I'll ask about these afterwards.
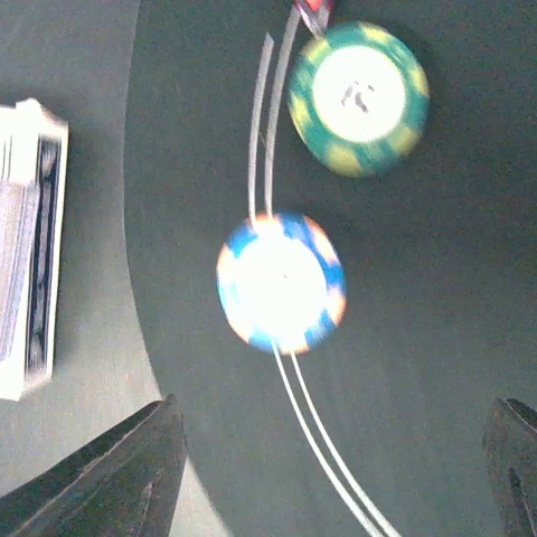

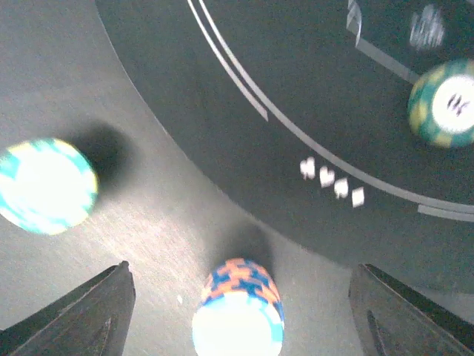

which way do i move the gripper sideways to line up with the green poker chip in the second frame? left
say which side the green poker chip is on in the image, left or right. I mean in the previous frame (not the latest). right
